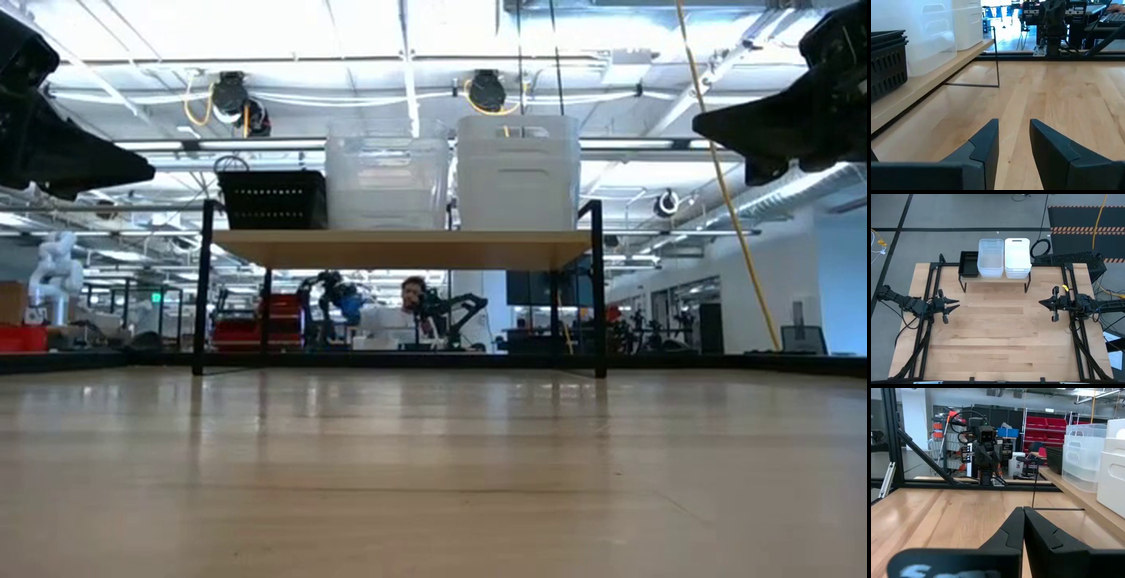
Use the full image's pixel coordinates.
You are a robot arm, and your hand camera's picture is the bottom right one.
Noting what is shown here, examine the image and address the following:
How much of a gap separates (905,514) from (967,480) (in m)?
0.329

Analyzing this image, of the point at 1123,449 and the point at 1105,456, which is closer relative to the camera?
the point at 1123,449

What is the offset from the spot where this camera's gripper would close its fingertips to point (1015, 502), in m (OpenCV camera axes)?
(0.050, 0.053, 0.514)

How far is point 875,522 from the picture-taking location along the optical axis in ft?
1.491

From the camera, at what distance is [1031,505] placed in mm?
603

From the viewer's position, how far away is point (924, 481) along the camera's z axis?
0.768m

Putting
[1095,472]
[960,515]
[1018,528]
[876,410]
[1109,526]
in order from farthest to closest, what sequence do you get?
1. [876,410]
2. [960,515]
3. [1095,472]
4. [1109,526]
5. [1018,528]

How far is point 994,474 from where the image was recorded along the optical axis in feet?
2.507

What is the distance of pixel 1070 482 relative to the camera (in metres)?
0.365

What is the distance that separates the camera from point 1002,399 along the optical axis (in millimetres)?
4668

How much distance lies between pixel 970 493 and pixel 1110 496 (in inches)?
20.75

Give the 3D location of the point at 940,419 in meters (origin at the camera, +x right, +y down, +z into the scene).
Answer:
(-0.847, -0.936, 2.542)

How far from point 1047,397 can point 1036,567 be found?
5.203 metres

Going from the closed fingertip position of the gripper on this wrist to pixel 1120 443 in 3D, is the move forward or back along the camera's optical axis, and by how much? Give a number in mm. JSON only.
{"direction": "forward", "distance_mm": 113}

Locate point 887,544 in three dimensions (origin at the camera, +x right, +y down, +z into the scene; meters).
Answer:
(-0.236, 0.133, 0.375)

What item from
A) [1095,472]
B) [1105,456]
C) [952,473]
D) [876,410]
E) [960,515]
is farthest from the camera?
[876,410]

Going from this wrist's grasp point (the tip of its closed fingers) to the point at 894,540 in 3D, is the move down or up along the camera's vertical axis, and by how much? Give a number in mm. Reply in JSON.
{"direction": "down", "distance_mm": 109}

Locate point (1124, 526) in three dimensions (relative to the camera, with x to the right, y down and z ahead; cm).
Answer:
(15.4, 5.3, 20.0)

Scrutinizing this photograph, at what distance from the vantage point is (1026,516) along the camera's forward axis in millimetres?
87

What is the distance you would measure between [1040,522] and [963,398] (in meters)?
5.319

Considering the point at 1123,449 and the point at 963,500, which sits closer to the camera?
the point at 1123,449

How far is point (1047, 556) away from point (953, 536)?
38.5 cm

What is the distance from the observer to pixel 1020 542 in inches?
2.40

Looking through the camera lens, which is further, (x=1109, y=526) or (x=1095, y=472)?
(x=1095, y=472)

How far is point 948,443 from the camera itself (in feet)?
8.703

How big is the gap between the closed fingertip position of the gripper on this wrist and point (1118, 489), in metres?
0.188

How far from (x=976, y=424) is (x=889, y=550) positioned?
0.456m
